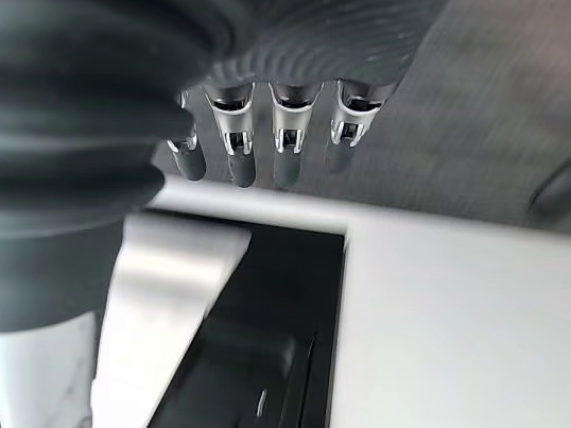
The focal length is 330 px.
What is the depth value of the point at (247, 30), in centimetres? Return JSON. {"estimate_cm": 7.2}
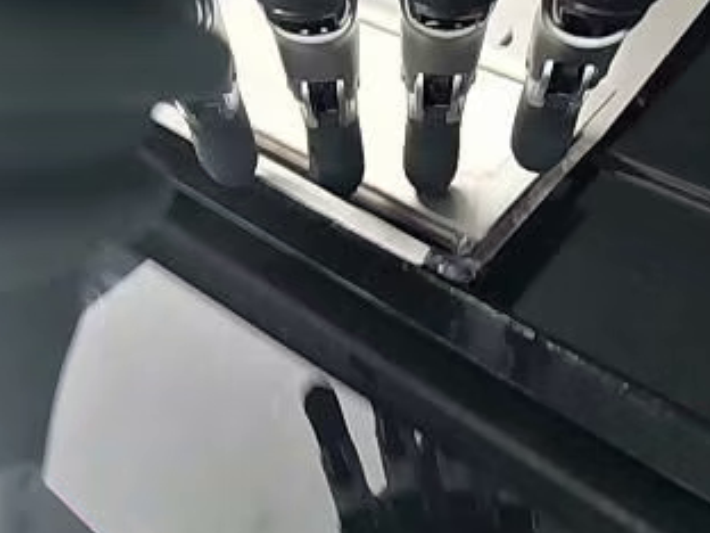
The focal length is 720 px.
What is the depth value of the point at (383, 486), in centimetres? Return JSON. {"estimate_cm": 19.4}
